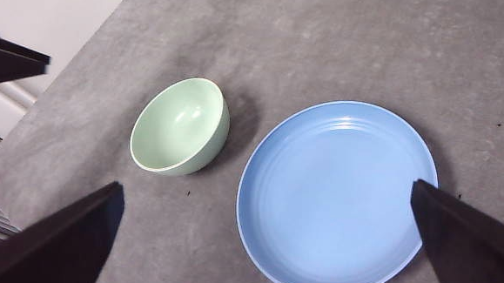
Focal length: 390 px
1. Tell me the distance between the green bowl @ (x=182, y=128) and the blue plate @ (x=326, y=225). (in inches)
10.3 inches
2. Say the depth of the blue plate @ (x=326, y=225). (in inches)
15.1 inches
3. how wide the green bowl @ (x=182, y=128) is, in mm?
135 millimeters
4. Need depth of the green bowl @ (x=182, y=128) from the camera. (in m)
0.555 meters
